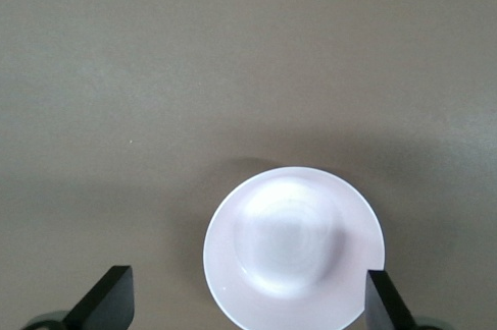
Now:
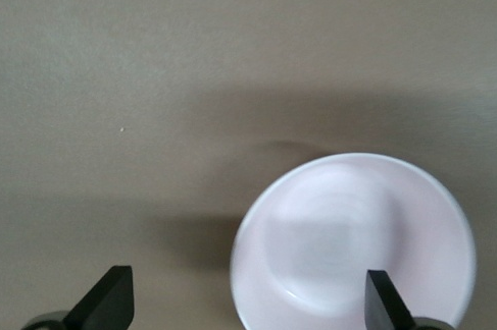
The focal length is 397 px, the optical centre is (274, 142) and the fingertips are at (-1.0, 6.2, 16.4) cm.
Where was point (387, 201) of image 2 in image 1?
[329, 209]
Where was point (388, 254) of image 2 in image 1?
[329, 252]
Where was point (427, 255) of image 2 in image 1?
[356, 254]
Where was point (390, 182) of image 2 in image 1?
[332, 195]
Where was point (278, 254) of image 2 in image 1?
[243, 244]
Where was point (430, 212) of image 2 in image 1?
[358, 219]
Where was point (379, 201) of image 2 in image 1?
[323, 209]
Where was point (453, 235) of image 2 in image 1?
[374, 242]
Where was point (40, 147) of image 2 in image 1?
[68, 150]
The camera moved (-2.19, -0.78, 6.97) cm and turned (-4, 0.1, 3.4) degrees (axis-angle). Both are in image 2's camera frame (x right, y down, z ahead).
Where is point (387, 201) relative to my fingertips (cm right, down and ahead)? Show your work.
Match in image 1: (329, 209)
Lens distortion: small
With the camera's turn undone = (329, 209) rotated by (4, -0.1, -3.4) degrees = (331, 177)
Disparity in x = 331 - 387 = -56 px
Pixels from centre = 331 - 274 = 57 px
Depth = (focal length * move right - pixels from centre * move ahead) / disparity = (397 * (-2.19) - 57 * 6.97) / (-56) = (-869.43 - 397.29) / (-56) = -1266.72 / (-56) = 22.6 cm
Right of the camera = (x - centre x) * depth / focal length = (387 - 274) * 22.6 / 397 = 6.4 cm
Down from the camera = (y - centre y) * depth / focal length = (201 - 142) * 22.6 / 397 = 3.4 cm
From the fingertips = (right, down, depth) - fingertips = (6.4, 3.4, 22.6) - (-1.0, 6.2, 16.4) = (7.4, -2.8, 6.2) cm
Would the fingertips close on that exact spot? no
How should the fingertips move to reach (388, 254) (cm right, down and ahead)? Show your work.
Match in image 1: (329, 252)
Lens distortion: small
With the camera's turn undone = (329, 252) rotated by (4, -0.1, -3.4) degrees = (333, 219)
Disparity in x = 333 - 388 = -55 px
Pixels from centre = 333 - 274 = 59 px
Depth = (focal length * move right - pixels from centre * move ahead) / disparity = (397 * (-2.19) - 59 * 6.97) / (-55) = (-869.43 - 411.23) / (-55) = -1280.66 / (-55) = 23.3 cm
Right of the camera = (x - centre x) * depth / focal length = (388 - 274) * 23.3 / 397 = 6.7 cm
Down from the camera = (y - centre y) * depth / focal length = (254 - 142) * 23.3 / 397 = 6.6 cm
From the fingertips = (right, down, depth) - fingertips = (6.7, 6.6, 23.3) - (-1.0, 6.2, 16.4) = (7.7, 0.4, 6.9) cm
Would the fingertips close on that exact spot? no
